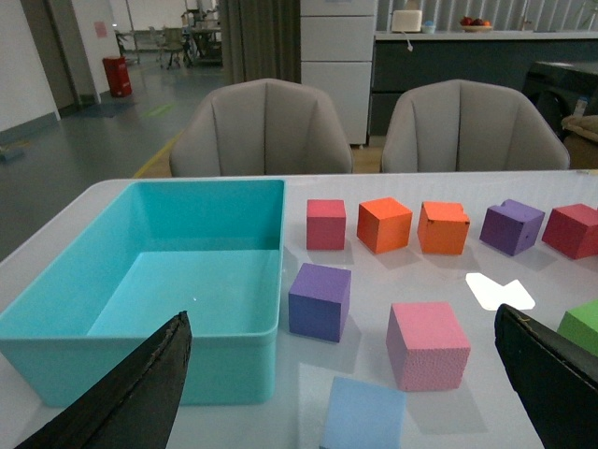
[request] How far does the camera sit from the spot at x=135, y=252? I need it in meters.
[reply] 0.556 meters or so.
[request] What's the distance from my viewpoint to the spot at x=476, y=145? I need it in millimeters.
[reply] Somewhere near 1027 millimeters.
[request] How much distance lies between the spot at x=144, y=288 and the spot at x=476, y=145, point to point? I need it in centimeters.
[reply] I'd say 92.9 centimeters.
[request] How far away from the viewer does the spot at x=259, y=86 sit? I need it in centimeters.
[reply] I'd estimate 102.9 centimeters.
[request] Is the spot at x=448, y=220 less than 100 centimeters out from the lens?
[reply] Yep.
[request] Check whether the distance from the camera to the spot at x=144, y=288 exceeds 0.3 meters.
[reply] Yep.
